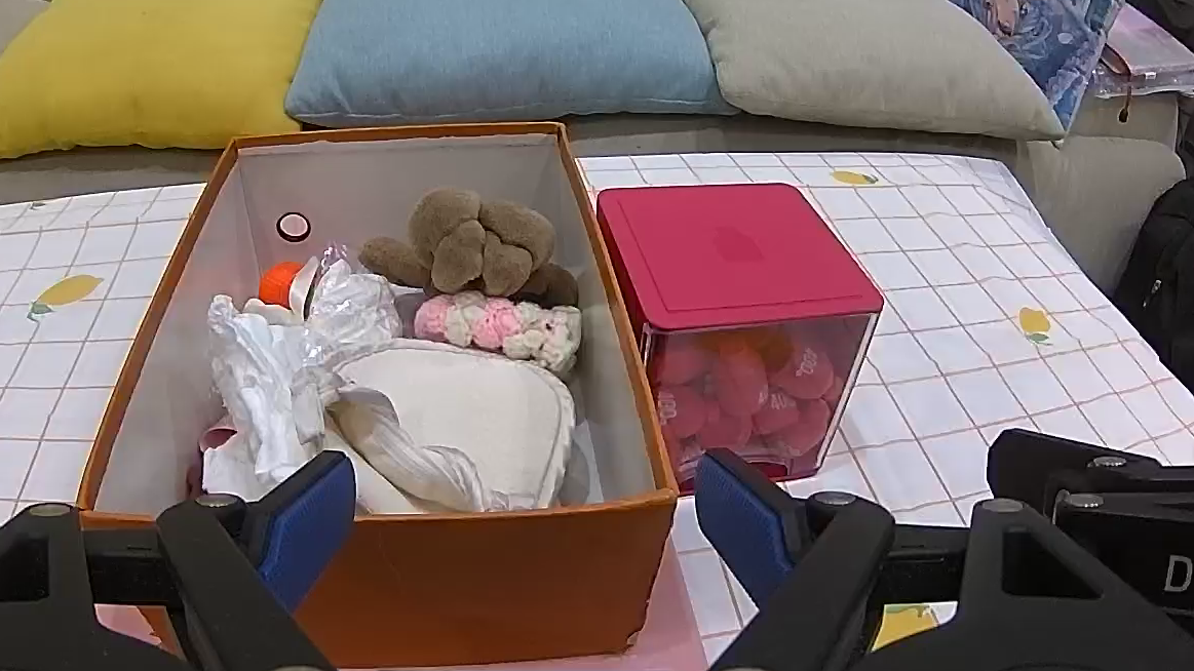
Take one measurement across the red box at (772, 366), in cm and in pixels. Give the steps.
True size ≈ 16.5 cm
Edge pixels: (718, 186), (805, 476)
Size in the image = √((805 − 718)² + (476 − 186)²) = 303 px
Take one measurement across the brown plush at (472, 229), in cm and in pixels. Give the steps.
True size ≈ 5.0 cm
Edge pixels: (466, 289), (477, 195)
Size in the image = √((477 − 466)² + (289 − 195)²) = 95 px
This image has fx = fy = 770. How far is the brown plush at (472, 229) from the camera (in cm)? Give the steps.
Distance = focal length × true size / size in the image = 770 × 5.0 / 95 = 40.5 cm
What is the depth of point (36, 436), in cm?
39.5
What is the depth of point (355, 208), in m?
0.494
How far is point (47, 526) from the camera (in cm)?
8.1
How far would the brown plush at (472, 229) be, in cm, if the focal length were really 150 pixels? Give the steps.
Distance = focal length × true size / size in the image = 150 × 5.0 / 95 = 7.9 cm
